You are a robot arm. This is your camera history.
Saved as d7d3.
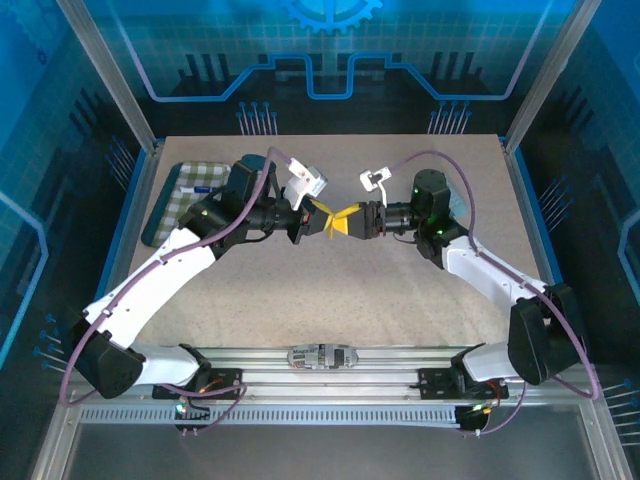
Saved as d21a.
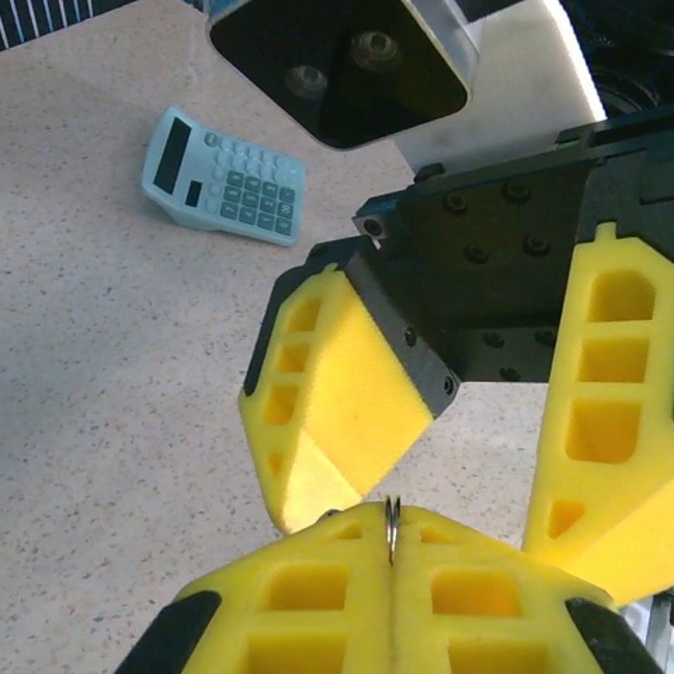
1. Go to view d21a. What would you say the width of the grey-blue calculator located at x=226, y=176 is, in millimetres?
148 millimeters or so.
